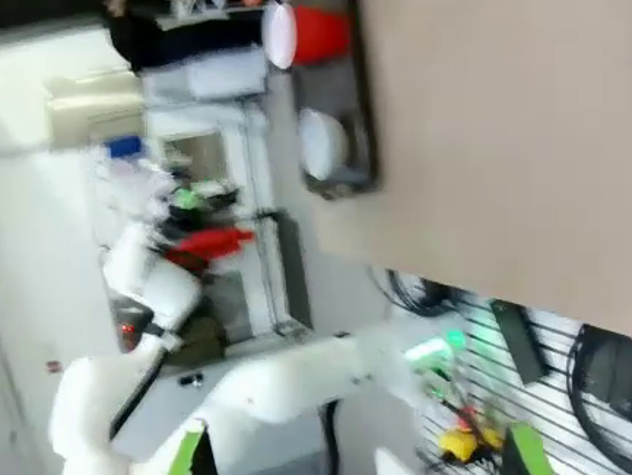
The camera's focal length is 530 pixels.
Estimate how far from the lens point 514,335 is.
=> 74.8 cm
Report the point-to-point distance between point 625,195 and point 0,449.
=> 454.3 cm
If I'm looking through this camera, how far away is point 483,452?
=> 83.6 cm
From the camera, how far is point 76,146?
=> 403.4 cm
